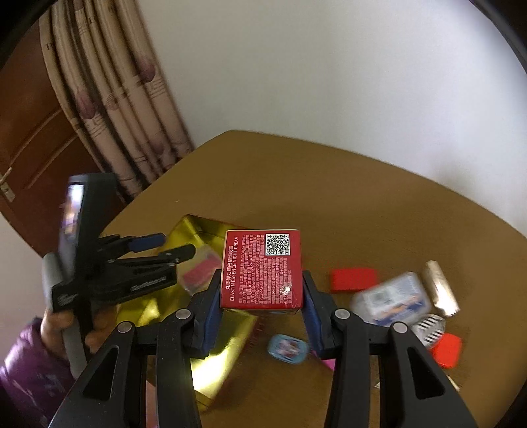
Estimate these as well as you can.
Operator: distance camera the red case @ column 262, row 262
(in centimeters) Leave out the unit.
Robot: 10.4
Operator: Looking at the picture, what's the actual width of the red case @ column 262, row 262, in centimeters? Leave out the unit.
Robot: 4.1
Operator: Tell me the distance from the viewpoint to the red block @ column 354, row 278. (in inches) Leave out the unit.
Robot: 8.4
